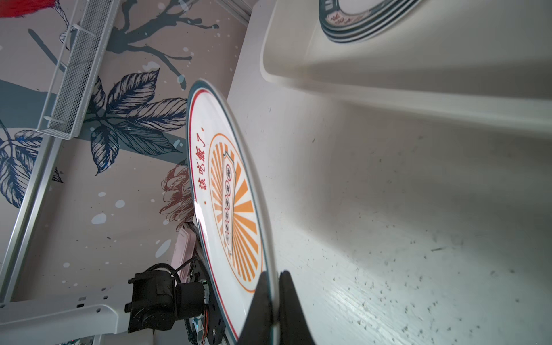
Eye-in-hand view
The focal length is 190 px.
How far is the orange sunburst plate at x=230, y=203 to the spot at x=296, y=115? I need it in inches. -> Roughly 9.4 inches.
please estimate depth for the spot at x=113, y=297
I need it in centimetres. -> I'd say 32.5 centimetres.
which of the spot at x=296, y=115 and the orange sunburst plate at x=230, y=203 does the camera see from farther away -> It would be the spot at x=296, y=115.
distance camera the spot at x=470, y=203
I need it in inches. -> The depth is 6.0 inches.
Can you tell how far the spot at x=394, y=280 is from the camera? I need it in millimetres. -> 181 millimetres, roughly.
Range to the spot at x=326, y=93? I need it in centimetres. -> It's roughly 17.4 centimetres from the lens.
